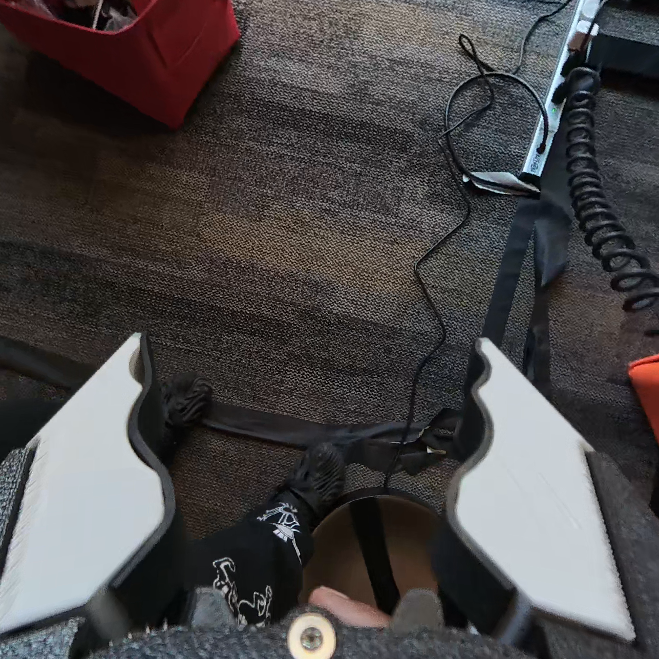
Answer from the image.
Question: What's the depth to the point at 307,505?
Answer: 85.7 centimeters

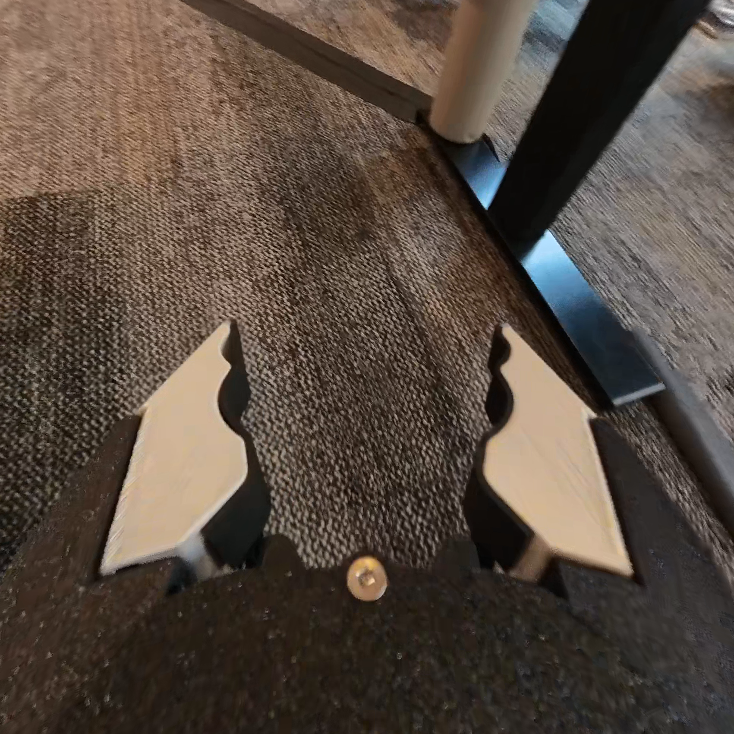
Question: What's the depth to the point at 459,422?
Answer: 38.8 centimeters

